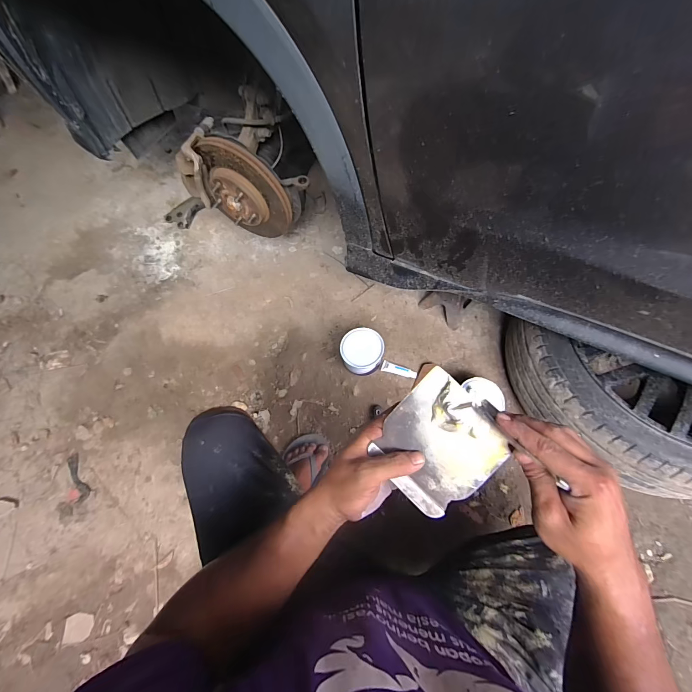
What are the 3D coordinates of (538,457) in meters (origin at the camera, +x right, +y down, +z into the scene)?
(0.175, 0.102, 0.308)

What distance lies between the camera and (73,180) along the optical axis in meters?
1.51

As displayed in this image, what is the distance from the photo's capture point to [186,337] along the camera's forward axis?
113.3 centimetres

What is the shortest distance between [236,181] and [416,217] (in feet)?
1.66

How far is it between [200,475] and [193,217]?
1234 mm

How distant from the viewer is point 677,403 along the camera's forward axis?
715 mm

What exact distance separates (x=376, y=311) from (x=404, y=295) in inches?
4.93

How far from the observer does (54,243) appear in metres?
1.35

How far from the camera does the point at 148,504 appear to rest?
90.0 centimetres

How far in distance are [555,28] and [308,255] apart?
3.319ft

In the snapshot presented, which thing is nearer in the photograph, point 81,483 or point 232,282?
point 81,483

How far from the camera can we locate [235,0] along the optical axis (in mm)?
389

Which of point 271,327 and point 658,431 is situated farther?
point 271,327

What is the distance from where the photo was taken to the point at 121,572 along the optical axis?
83.6 cm

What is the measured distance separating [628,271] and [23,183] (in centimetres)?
226.2

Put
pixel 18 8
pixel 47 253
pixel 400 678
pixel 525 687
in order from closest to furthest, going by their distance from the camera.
1. pixel 400 678
2. pixel 525 687
3. pixel 18 8
4. pixel 47 253

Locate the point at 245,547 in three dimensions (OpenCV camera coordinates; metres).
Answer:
(-0.111, 0.221, 0.360)

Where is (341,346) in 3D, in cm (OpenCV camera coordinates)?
(-1.7, 0.1, 95.9)

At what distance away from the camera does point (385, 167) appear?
487 millimetres

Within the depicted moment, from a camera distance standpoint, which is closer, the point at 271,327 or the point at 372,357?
the point at 372,357

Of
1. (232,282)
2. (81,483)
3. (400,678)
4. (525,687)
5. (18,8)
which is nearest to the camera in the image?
(400,678)

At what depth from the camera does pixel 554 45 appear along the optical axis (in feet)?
0.99

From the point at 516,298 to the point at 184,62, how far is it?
1.14m
